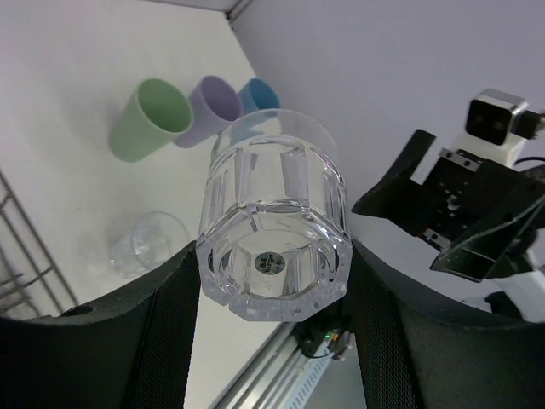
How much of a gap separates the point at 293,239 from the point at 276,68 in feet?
2.87

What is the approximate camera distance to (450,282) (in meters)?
0.85

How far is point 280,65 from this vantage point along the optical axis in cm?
90.4

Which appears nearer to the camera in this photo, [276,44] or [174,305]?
[174,305]

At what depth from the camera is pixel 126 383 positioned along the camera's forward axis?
0.07 m

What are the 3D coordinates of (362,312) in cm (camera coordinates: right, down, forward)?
(3.0, 3.8, 11.9)

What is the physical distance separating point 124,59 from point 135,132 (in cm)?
22.5

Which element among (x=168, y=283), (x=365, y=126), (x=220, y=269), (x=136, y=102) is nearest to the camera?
(x=168, y=283)

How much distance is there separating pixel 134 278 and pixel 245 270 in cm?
39.2

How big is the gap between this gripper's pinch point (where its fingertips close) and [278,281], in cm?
1.5

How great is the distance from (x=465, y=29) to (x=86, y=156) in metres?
0.74

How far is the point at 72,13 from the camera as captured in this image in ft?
1.79

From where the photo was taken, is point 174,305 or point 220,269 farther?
point 220,269

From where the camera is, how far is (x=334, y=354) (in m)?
0.73

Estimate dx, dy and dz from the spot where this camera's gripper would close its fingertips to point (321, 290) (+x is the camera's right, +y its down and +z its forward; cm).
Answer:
(2.1, 1.8, -0.4)

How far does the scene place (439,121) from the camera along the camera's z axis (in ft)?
2.47

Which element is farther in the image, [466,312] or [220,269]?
[220,269]

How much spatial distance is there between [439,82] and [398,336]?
77.9cm

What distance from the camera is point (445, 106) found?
2.411 ft

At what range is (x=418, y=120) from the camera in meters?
0.78

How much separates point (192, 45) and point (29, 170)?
0.46m

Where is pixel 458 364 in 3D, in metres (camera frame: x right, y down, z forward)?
(0.032, 0.028, 0.058)

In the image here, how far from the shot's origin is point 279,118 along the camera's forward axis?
18.0 centimetres

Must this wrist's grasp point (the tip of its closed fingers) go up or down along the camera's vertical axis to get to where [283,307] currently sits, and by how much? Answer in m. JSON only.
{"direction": "down", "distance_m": 0.027}

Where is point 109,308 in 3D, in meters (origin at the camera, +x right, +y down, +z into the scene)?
(-0.039, 0.024, 0.076)

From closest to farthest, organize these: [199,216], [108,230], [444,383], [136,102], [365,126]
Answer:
[444,383]
[136,102]
[108,230]
[199,216]
[365,126]

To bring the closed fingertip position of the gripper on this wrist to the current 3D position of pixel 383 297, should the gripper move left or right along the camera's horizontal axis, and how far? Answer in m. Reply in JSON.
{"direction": "right", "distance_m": 0.032}
